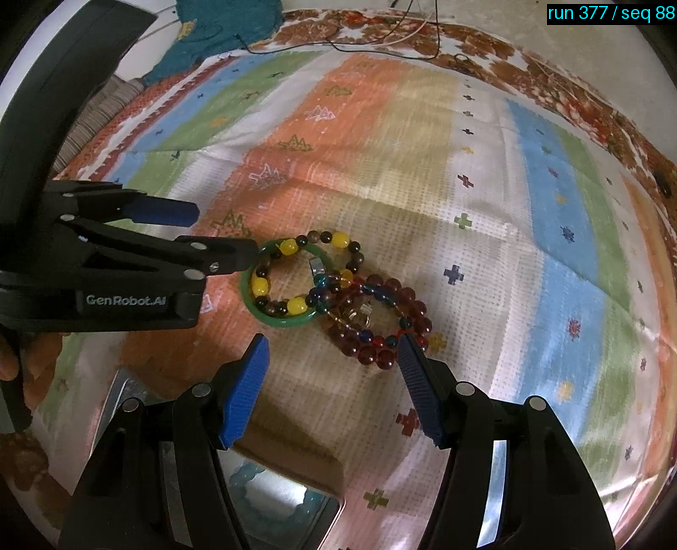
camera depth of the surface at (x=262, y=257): 20.3 centimetres
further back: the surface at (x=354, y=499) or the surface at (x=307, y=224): the surface at (x=307, y=224)
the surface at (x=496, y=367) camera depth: 15.8 centimetres
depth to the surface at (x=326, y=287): 17.7 centimetres
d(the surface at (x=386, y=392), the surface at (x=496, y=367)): 8.6 centimetres
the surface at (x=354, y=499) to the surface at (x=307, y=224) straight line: 21.3 centimetres
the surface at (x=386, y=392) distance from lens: 16.0 centimetres
